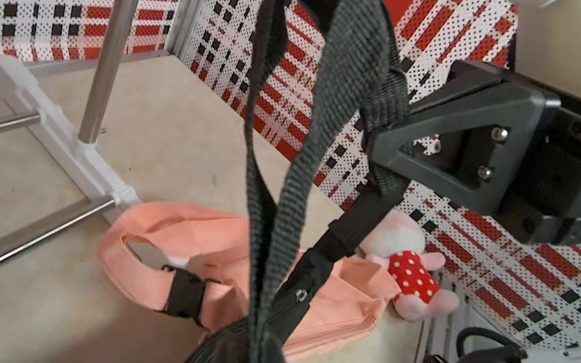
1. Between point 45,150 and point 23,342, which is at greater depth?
point 45,150
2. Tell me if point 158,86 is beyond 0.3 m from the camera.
yes
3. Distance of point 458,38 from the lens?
0.617 m
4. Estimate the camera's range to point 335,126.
0.095 m
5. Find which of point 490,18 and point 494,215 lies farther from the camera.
point 490,18
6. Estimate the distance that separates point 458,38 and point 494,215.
0.486 m
